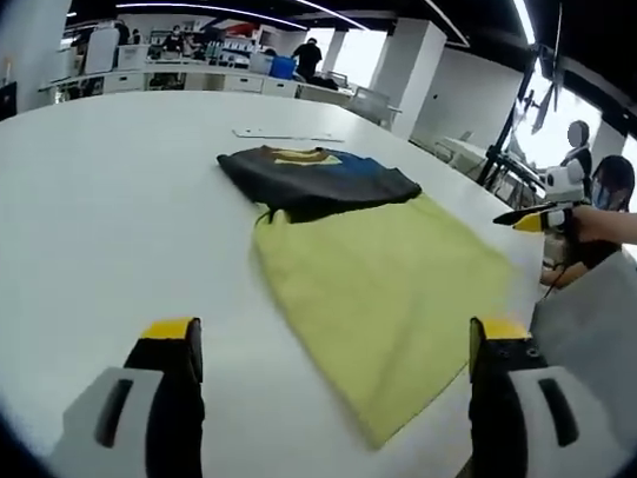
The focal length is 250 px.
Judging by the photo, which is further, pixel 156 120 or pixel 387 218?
pixel 156 120

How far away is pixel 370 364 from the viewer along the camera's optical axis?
163mm

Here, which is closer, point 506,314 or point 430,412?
point 430,412

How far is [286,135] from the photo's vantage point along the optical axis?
1.755 feet

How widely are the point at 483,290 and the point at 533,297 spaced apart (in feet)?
0.447

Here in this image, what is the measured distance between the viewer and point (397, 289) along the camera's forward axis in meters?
0.232

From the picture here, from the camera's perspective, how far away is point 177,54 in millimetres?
3577

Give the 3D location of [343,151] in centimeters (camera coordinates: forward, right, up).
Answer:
(55.2, 5.7, 20.4)

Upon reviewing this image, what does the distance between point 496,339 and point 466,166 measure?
253.7 centimetres

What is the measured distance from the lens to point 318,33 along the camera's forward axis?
5.138m

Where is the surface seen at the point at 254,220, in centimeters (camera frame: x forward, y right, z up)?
(26.3, -6.9, 1.9)

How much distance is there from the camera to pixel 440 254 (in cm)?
30.0

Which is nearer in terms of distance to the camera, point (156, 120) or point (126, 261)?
point (126, 261)

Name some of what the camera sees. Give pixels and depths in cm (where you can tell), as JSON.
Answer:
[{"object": "dark folded garment", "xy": [316, 179], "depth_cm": 35.5}, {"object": "yellow template", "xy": [386, 283], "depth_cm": 23.6}, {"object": "white table", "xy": [87, 211]}]

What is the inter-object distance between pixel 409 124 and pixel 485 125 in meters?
1.569

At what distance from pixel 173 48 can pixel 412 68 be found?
4993 mm

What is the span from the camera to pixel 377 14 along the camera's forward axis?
3.399 metres

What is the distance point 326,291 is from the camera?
0.687ft
